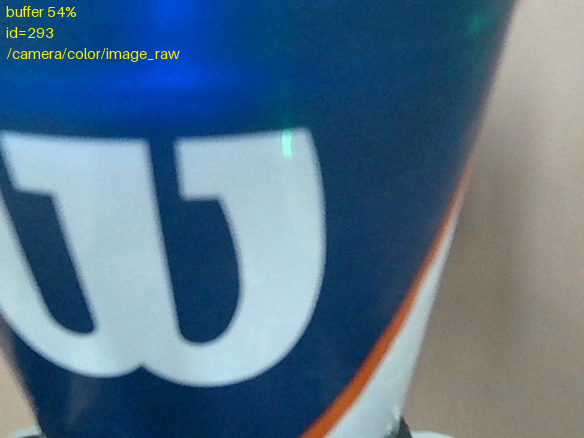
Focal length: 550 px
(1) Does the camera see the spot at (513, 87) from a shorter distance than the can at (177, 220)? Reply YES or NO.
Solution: NO
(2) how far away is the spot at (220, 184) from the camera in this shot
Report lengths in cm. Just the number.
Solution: 5.2
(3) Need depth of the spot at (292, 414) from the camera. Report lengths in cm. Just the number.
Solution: 7.3
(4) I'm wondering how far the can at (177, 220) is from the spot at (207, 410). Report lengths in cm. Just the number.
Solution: 2.8
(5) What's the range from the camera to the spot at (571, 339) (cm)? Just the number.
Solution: 32.1
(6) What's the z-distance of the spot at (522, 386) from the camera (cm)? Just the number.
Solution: 30.6
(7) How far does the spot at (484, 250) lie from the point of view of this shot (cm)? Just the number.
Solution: 35.4
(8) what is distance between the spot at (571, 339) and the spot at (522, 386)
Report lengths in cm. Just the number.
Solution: 4.4
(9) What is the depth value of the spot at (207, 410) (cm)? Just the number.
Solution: 6.9
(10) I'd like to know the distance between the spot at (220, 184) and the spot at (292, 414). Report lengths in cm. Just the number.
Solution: 3.6
